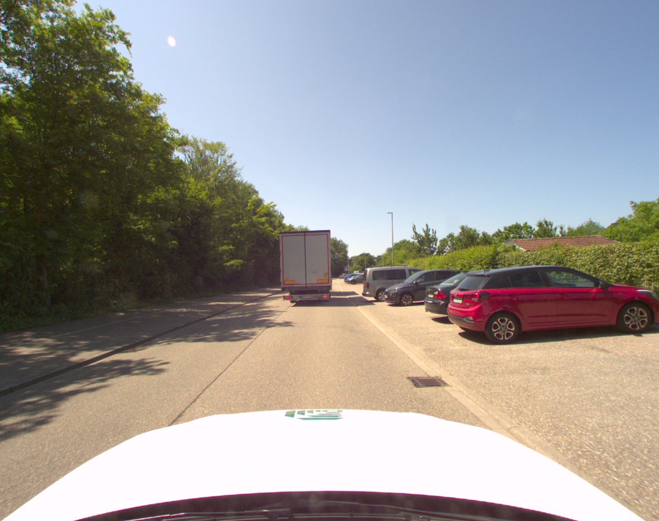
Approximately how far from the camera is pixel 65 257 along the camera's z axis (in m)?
13.2

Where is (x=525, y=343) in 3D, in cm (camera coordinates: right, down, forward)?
(374, 159, 704)

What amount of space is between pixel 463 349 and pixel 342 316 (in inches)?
254

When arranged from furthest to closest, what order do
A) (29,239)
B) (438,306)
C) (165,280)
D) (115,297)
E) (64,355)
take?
(165,280)
(115,297)
(29,239)
(438,306)
(64,355)

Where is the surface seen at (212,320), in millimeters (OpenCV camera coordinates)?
(-4535, 2281, 13424)

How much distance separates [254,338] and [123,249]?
14835mm

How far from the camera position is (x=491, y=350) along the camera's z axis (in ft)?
22.0

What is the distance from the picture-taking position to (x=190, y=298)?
2408 cm

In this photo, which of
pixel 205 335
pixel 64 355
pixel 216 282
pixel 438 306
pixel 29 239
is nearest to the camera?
pixel 64 355

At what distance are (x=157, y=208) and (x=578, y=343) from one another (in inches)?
963

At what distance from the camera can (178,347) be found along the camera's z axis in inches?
315

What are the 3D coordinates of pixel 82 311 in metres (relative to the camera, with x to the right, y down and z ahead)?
(-9.93, 2.02, 13.66)

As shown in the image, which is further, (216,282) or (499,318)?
(216,282)

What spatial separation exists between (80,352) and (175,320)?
5343 mm

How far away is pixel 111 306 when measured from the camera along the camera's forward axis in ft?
52.7

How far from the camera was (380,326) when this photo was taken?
1071cm

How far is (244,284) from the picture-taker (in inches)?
1683

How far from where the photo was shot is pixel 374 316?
503 inches

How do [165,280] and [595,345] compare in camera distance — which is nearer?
[595,345]

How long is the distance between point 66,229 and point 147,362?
10.6m

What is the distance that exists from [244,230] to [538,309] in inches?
1345

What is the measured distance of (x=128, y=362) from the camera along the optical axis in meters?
6.62

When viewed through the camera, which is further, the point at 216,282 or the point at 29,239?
the point at 216,282
